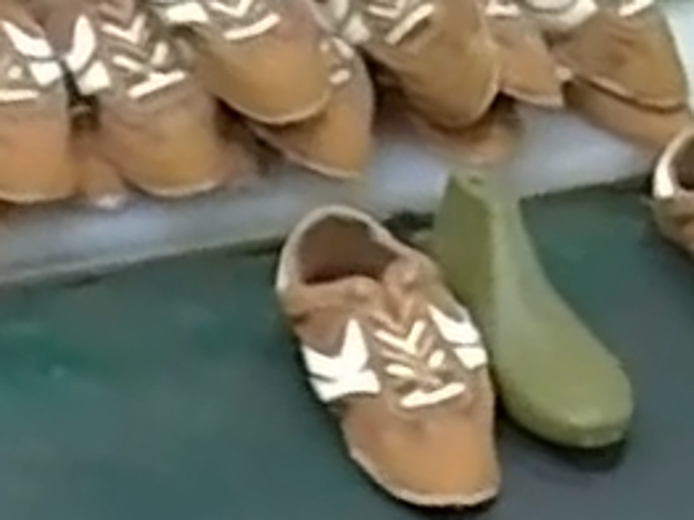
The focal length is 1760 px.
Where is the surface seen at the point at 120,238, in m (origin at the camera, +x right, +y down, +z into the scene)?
(-0.156, -0.014, 1.230)

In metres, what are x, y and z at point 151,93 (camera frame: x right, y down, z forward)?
(-0.131, -0.112, 1.209)

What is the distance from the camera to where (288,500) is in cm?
101.6

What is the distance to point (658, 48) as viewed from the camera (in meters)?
1.31

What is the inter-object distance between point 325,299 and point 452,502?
0.17 m

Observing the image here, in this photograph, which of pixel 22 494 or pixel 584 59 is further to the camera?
pixel 584 59

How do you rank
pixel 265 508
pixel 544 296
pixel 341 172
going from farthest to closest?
pixel 341 172 → pixel 544 296 → pixel 265 508

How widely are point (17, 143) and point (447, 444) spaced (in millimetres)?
363

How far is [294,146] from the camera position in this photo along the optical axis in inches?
48.27

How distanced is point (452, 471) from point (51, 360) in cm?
28.7

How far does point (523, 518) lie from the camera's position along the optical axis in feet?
3.33

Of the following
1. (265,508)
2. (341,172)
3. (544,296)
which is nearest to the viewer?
(265,508)

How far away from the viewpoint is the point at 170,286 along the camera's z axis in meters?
1.23

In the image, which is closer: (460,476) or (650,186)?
(460,476)

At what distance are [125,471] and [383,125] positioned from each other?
38.1 cm

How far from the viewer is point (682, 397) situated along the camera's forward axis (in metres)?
1.12

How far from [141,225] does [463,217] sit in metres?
0.22

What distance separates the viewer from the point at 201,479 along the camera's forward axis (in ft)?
3.40

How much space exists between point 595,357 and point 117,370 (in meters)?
0.31

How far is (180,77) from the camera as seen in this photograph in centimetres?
121.9

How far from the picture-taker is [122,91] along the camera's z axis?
122.2 centimetres

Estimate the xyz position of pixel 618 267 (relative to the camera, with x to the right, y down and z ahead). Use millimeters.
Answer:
(195, 5, 1255)

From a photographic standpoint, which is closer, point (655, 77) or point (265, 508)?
point (265, 508)
